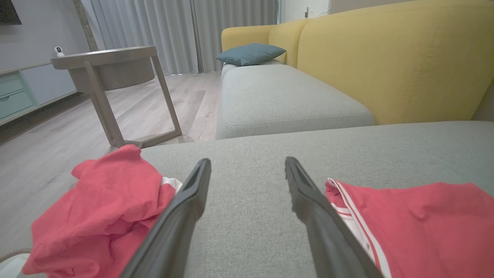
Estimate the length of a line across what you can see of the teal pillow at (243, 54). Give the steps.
Physical size: about 65.4 cm
Edges: (215, 57), (285, 51)
Size in the image = sqrt((285 - 215)^2 + (57 - 51)^2) = 70 px
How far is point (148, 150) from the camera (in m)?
0.452
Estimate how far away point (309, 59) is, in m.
1.273
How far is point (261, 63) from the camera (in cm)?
164.8
